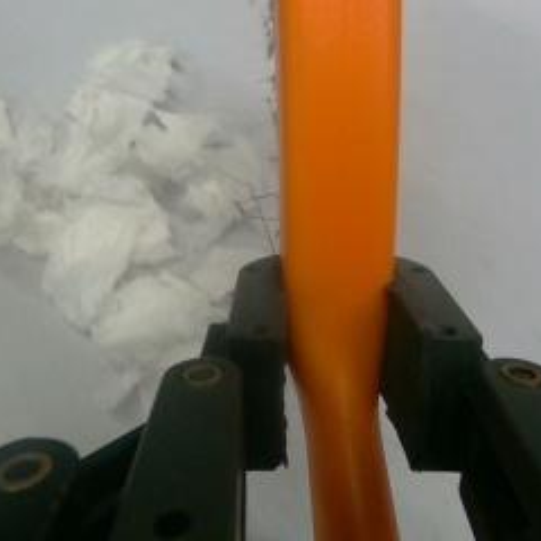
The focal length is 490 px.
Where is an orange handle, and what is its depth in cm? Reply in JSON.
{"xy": [339, 34], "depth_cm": 8.1}
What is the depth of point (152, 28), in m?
0.25
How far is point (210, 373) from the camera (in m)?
0.07
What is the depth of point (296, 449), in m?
0.20
